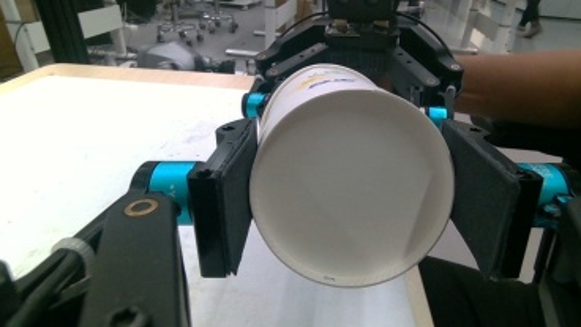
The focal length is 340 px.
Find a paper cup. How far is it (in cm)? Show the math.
Location: (352, 176)
Opposite edges: (295, 269), (397, 96)
Span in pixels = sqrt((397 - 295)**2 + (269 - 96)**2) = 201 px
True span ~ 5.2 cm
Distance = focal length * true span / span in pixels = 340 * 5.2 / 201 = 8.8 cm
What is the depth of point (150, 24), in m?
3.64
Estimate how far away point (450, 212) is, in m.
0.10
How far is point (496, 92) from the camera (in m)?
0.33
